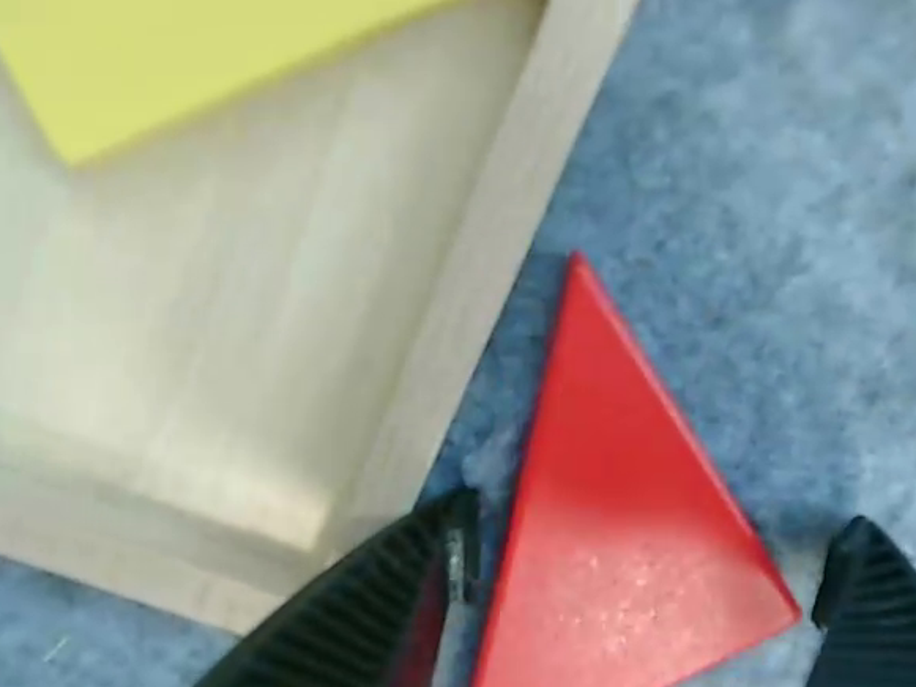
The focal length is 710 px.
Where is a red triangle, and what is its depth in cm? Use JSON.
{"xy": [637, 579], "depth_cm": 11.2}
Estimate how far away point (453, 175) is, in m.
0.100
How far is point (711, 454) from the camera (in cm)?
11.4
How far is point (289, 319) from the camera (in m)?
0.106
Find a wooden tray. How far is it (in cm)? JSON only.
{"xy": [249, 306], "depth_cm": 10.6}
